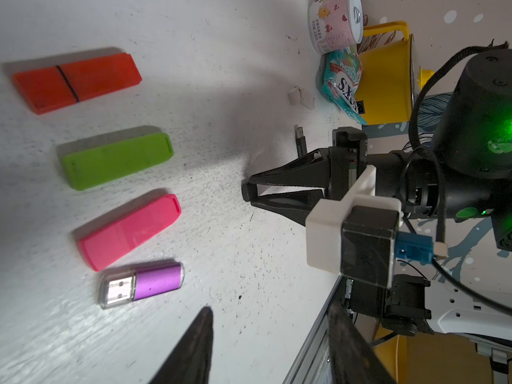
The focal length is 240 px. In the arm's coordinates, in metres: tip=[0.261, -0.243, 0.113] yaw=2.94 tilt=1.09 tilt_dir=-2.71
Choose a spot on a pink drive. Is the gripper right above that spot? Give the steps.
Pink drive: at (130, 230)
Going straight down, the gripper lands at: (145, 277)
Offset right in the image ≈ -0.011 m
Offset up in the image ≈ 0.027 m
Image right, in the arm's axes = (cos(yaw), sin(yaw)) = (cos(2.94), sin(2.94)) = (-0.980, 0.200)
Image up, in the arm's axes = (-sin(yaw), cos(yaw)) = (-0.200, -0.980)
Move = offset right × image right + offset up × image up = -0.011 × (-0.980, 0.200) + 0.027 × (-0.200, -0.980) = (0.005, -0.029) m
Goal = tip + move = (0.261, -0.243) + (0.005, -0.029) = (0.266, -0.272) m
Length of the move = √(0.005² + (-0.029)²) = 0.029 m
Lined up (within 0.02 m)? 0.029 ≥ 0.02, so no
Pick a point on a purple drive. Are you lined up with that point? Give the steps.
Purple drive: at (152, 280)
Going straight down, the gripper lands at: (145, 277)
Offset right in the image ≈ 0.004 m
Offset up in the image ≈ -0.002 m
Image right, in the arm's axes = (cos(yaw), sin(yaw)) = (cos(2.94), sin(2.94)) = (-0.980, 0.200)
Image up, in the arm's axes = (-sin(yaw), cos(yaw)) = (-0.200, -0.980)
Move = offset right × image right + offset up × image up = 0.004 × (-0.980, 0.200) + (-0.002) × (-0.200, -0.980) = (-0.004, 0.003) m
Goal = tip + move = (0.261, -0.243) + (-0.004, 0.003) = (0.257, -0.240) m
Length of the move = √((-0.004)² + 0.003²) = 0.005 m
Lined up (within 0.02 m)? 0.005 < 0.02, so yes
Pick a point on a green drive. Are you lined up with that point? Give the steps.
Green drive: at (116, 159)
Going straight down, the gripper lands at: (145, 277)
Offset right in the image ≈ -0.021 m
Offset up in the image ≈ 0.064 m
Image right, in the arm's axes = (cos(yaw), sin(yaw)) = (cos(2.94), sin(2.94)) = (-0.980, 0.200)
Image up, in the arm's axes = (-sin(yaw), cos(yaw)) = (-0.200, -0.980)
Move = offset right × image right + offset up × image up = -0.021 × (-0.980, 0.200) + 0.064 × (-0.200, -0.980) = (0.008, -0.067) m
Goal = tip + move = (0.261, -0.243) + (0.008, -0.067) = (0.269, -0.310) m
Length of the move = √(0.008² + (-0.067)²) = 0.067 m
Lined up (within 0.02 m)? 0.067 ≥ 0.02, so no
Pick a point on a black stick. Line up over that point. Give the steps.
Black stick: at (300, 141)
Going straight down, the gripper lands at: (145, 277)
Offset right in the image ≈ 0.207 m
Offset up in the image ≈ 0.121 m
Image right, in the arm's axes = (cos(yaw), sin(yaw)) = (cos(2.94), sin(2.94)) = (-0.980, 0.200)
Image up, in the arm's axes = (-sin(yaw), cos(yaw)) = (-0.200, -0.980)
Move = offset right × image right + offset up × image up = 0.207 × (-0.980, 0.200) + 0.121 × (-0.200, -0.980) = (-0.227, -0.077) m
Goal = tip + move = (0.261, -0.243) + (-0.227, -0.077) = (0.034, -0.320) m
Length of the move = √((-0.227)² + (-0.077)²) = 0.240 m
Already lined up (within 0.02 m)? 0.240 ≥ 0.02, so no
